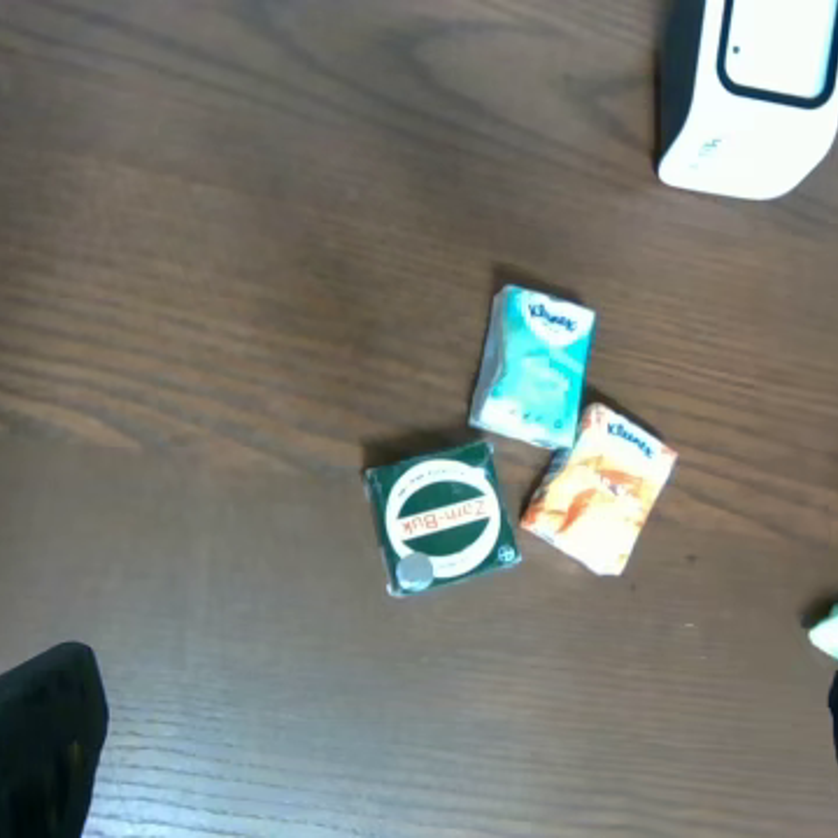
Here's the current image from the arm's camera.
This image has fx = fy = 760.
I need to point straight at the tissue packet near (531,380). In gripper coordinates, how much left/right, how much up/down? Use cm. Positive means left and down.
(-3.4, 7.5)
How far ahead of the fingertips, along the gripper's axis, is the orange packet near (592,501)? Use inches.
9.7
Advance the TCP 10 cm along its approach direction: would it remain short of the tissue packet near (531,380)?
Yes.
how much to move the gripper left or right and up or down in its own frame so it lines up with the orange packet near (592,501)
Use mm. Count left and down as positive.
(-64, 128)
